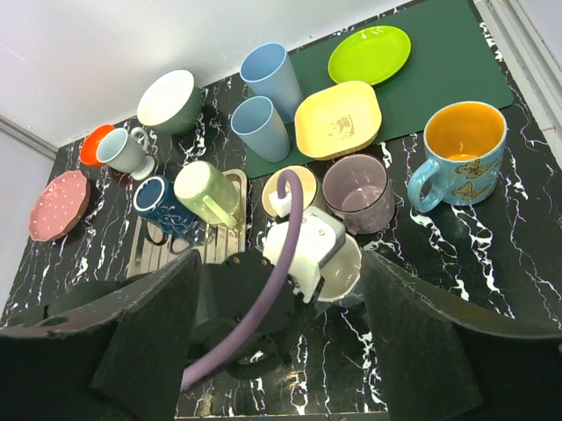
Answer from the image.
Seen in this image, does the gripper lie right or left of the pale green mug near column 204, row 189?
right
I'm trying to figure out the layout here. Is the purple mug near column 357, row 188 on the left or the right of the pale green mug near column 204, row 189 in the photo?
right
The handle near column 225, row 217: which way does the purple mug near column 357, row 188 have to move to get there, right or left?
left
